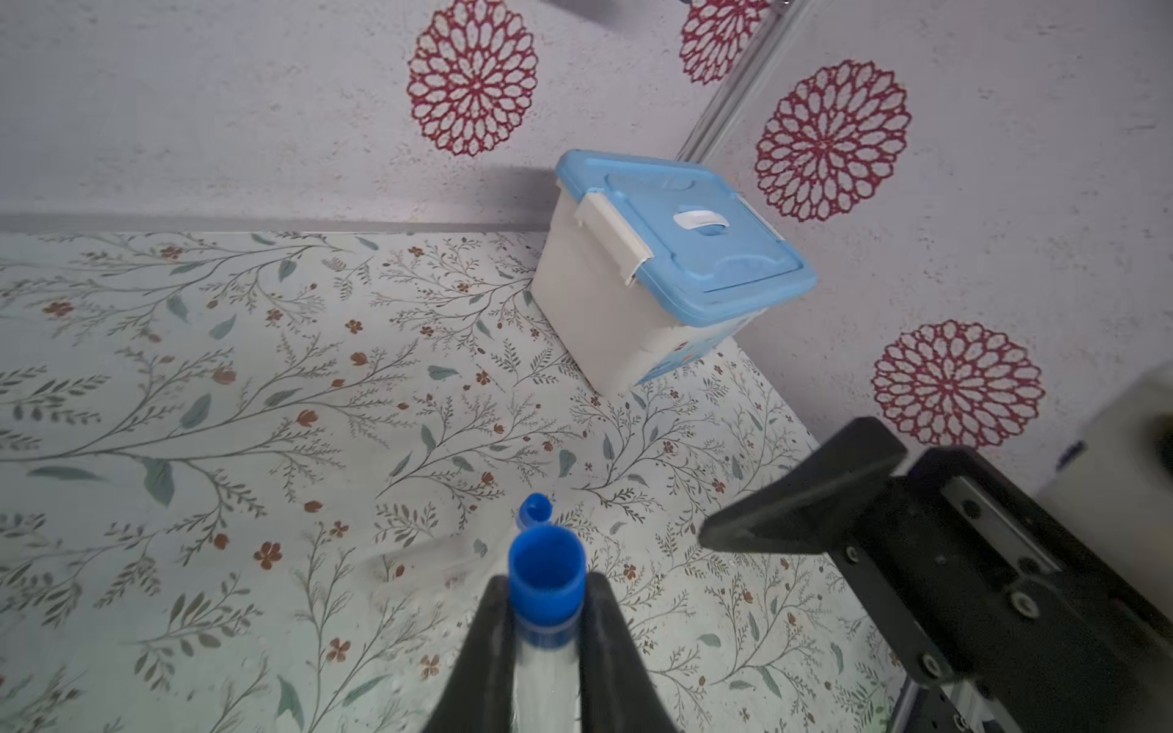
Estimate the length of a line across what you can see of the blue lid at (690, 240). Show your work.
Actual span ≈ 24.5 cm
Endpoints: (603, 153), (760, 310)
Span in the image = sqrt((760 - 603)^2 + (310 - 153)^2) = 222 px
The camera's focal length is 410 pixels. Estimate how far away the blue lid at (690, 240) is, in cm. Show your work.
Distance = focal length * actual span / span in the image = 410 * 24.5 / 222 = 45.2 cm
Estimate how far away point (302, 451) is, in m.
0.340
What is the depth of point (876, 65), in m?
0.575
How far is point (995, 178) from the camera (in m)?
0.510
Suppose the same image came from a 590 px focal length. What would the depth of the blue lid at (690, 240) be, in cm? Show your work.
Distance = focal length * actual span / span in the image = 590 * 24.5 / 222 = 65.1 cm
